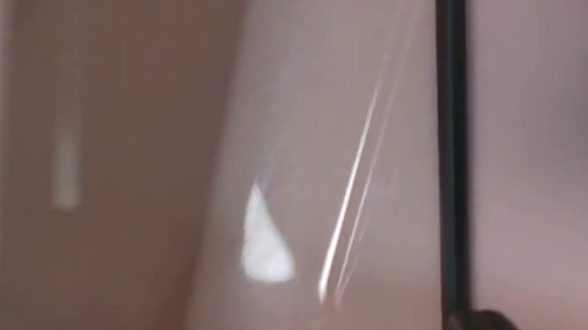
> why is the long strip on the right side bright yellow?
it isn't yellow, the long strip on the right is black.
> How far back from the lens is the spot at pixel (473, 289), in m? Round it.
0.20 meters.
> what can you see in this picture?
there's a glossy pale surface with white reflections, a brownish area on the left, a dark vertical strip, and a small dark rounded thing at the bottom right.
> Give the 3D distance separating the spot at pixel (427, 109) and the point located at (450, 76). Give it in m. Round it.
0.01 meters.
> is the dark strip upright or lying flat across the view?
upright, running top to bottom
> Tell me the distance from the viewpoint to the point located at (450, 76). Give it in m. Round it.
0.19 meters.
